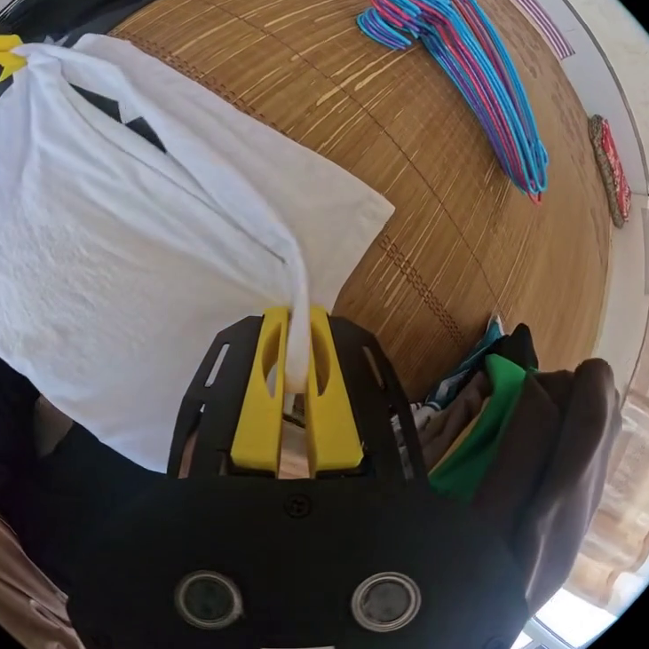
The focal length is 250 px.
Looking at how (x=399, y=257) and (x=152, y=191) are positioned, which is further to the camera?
(x=399, y=257)

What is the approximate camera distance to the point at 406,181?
22.3 centimetres

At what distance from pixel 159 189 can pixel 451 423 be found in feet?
1.016

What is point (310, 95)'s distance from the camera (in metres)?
0.167

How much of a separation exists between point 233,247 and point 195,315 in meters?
0.057

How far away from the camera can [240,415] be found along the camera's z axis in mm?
68

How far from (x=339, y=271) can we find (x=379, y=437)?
16.2cm

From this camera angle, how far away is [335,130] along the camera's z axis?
0.603ft

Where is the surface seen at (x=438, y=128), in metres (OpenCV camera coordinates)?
(0.144, -0.231, 0.228)

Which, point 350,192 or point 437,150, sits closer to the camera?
point 350,192

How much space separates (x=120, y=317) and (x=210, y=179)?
4.72 inches

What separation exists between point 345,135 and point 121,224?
8.02 inches

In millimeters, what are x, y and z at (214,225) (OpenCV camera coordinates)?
(-75, -68, 153)

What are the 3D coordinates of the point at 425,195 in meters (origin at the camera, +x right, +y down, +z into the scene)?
(0.112, -0.136, 0.236)

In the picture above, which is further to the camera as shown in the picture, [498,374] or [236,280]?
[498,374]

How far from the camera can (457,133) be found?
0.791 feet

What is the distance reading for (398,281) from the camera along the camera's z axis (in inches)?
9.57

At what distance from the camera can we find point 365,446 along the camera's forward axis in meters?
0.065

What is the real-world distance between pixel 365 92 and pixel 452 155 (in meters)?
0.131

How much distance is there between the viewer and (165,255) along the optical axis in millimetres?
149

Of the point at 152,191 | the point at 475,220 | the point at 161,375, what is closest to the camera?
the point at 152,191

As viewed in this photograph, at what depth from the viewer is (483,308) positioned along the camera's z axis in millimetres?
313

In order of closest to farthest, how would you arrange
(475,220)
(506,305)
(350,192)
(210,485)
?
(210,485), (350,192), (475,220), (506,305)
